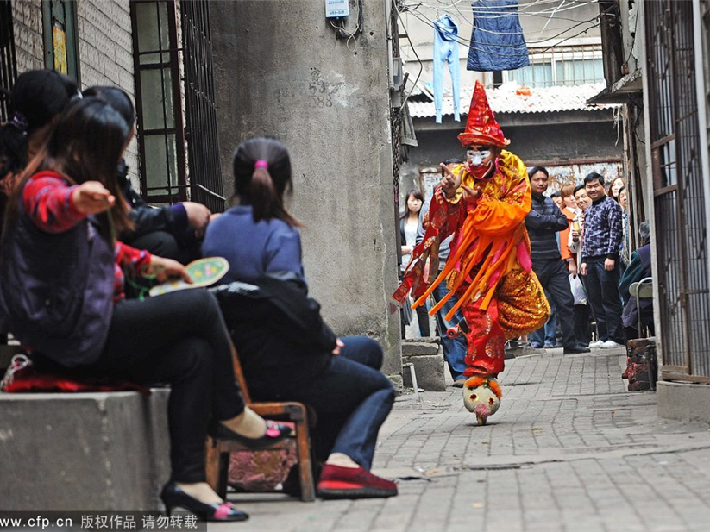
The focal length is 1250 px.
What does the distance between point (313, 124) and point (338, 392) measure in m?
6.75

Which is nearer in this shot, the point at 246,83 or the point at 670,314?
the point at 670,314

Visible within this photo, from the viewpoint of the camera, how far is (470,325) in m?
9.23

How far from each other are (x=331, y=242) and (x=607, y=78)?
16.8 feet

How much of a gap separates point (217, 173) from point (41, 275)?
275 inches

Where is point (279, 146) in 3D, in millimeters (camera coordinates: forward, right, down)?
(5387, -323, -517)

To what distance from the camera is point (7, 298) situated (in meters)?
4.56

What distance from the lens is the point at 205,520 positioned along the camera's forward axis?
4755mm

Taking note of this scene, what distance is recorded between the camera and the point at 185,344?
474 cm

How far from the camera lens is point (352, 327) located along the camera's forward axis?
38.6ft

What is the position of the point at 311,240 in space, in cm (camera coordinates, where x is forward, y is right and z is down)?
(1191, -41, -24)

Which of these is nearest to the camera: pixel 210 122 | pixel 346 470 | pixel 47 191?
pixel 47 191

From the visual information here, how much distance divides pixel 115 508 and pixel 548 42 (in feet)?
82.5

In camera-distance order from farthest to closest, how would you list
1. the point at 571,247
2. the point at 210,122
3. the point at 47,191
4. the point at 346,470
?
the point at 571,247
the point at 210,122
the point at 346,470
the point at 47,191

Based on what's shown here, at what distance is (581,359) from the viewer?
50.6 ft

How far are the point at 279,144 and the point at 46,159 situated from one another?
3.57 feet

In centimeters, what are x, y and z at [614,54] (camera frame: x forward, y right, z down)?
(1518, 316, -257)

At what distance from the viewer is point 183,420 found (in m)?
4.75

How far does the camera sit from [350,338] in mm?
5738

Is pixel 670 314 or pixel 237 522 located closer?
pixel 237 522

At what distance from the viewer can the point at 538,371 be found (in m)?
14.1

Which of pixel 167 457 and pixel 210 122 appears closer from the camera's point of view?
pixel 167 457

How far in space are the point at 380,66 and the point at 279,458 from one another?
7088 mm
